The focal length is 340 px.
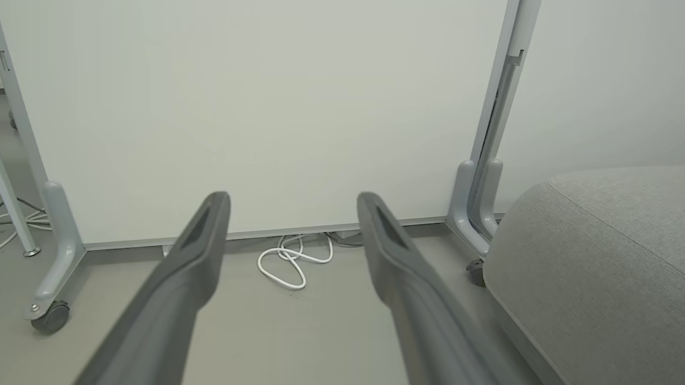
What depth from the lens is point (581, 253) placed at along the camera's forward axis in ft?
1.58

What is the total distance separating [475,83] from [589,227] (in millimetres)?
414

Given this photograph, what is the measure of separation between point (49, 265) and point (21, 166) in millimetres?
831

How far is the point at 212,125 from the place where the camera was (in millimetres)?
676

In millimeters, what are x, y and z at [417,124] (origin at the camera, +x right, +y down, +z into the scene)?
(170, -156, 794)

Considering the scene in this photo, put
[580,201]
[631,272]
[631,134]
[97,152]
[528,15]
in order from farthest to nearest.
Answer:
[631,134] > [528,15] > [97,152] > [580,201] > [631,272]

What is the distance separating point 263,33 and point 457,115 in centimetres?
46.9

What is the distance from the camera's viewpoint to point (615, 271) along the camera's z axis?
1.444ft

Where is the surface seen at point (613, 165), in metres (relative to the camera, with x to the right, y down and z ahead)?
(0.744, -0.075, 0.993)

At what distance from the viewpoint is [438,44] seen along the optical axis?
0.71 m

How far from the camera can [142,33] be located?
0.56 metres

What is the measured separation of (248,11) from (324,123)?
0.27 meters

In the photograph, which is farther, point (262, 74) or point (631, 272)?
point (262, 74)

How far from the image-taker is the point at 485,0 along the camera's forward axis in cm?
69.3

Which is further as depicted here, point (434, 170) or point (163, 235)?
point (434, 170)

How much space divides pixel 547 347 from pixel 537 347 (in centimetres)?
2.0

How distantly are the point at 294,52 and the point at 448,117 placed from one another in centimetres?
38.3

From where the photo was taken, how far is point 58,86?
56.7 centimetres

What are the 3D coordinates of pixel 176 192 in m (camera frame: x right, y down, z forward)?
(-0.371, 0.000, 0.728)

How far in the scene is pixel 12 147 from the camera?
54.35 inches

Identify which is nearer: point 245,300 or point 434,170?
point 245,300

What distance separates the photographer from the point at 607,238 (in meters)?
0.46

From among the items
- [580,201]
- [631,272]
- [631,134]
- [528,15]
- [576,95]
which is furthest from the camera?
[631,134]
